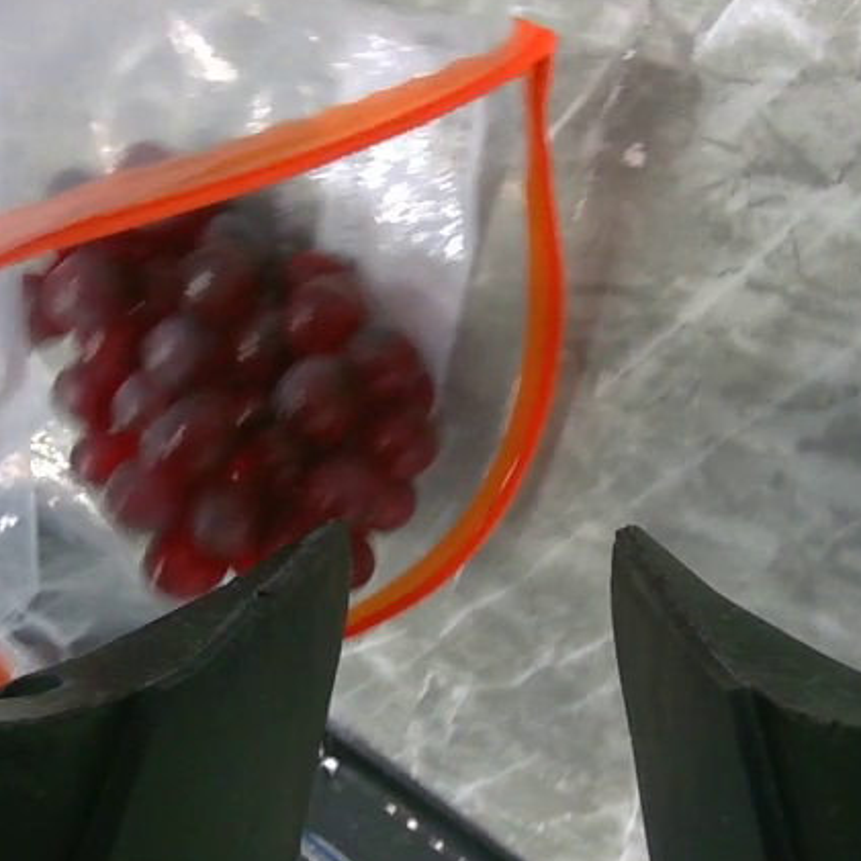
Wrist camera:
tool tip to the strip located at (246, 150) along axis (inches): 2
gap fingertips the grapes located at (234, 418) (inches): 3
